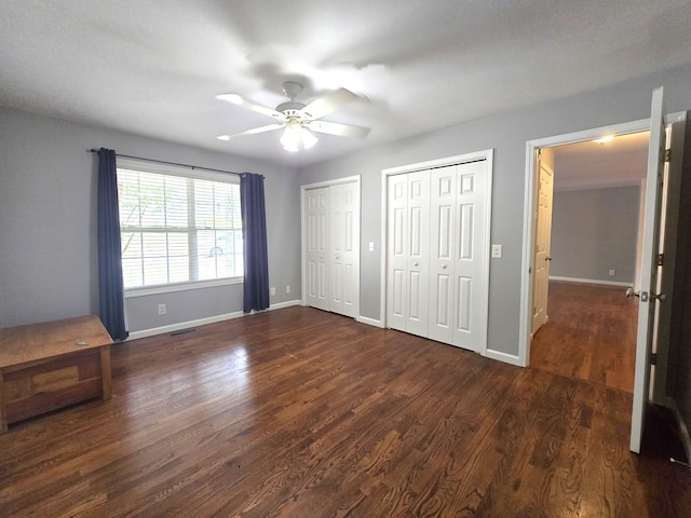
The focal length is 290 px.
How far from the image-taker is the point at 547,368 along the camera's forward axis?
8.85ft

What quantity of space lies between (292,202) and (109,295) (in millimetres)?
2806

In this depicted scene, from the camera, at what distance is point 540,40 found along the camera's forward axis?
1709 mm

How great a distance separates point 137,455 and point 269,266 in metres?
3.25

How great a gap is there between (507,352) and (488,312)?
0.41m

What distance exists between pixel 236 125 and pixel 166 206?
58.2 inches

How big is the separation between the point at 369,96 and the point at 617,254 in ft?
25.1

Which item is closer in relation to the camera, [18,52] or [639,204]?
[18,52]

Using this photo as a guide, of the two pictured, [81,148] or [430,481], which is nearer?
[430,481]

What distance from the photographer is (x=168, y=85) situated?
7.34 ft

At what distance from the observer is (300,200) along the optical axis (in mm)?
4988

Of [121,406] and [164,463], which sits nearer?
[164,463]

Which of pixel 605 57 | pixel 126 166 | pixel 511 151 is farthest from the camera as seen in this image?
pixel 126 166

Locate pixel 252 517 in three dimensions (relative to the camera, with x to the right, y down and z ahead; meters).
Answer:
(-0.42, 1.16, 1.29)

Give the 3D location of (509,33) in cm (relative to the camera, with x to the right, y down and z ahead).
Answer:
(94, -130, 166)

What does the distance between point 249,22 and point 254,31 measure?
2.8 inches

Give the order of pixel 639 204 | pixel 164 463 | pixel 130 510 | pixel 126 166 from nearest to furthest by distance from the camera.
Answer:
pixel 130 510, pixel 164 463, pixel 126 166, pixel 639 204

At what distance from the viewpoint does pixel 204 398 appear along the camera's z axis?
2.22 m

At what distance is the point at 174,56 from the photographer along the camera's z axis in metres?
1.87

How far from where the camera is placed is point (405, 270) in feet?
11.9

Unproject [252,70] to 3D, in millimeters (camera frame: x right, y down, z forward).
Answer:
(-656, -1323, 2020)

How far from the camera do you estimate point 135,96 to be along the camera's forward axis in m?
2.41

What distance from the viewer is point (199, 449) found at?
5.56ft
